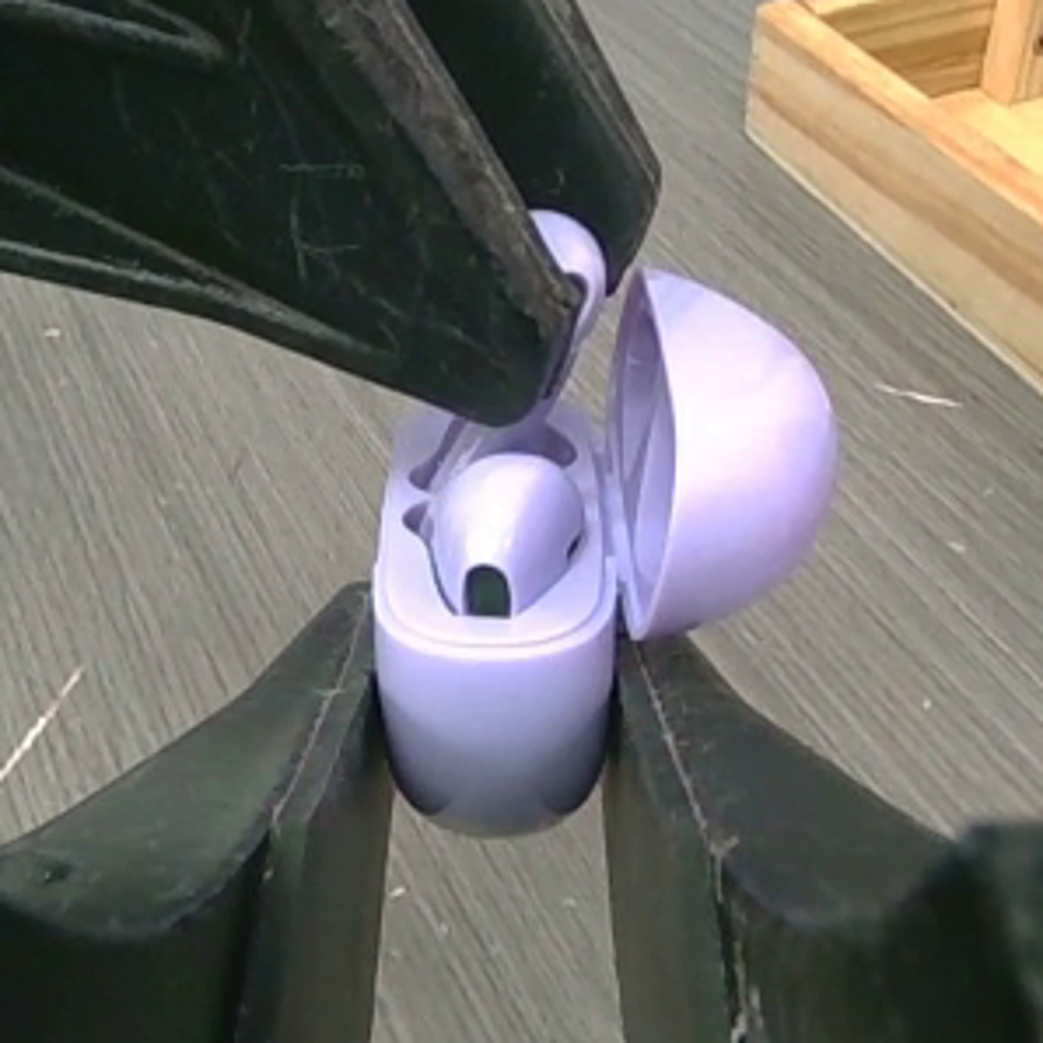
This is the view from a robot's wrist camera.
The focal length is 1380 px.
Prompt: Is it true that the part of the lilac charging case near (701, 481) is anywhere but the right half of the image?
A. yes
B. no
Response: B. no

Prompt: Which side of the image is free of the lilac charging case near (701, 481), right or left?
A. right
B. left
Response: B. left

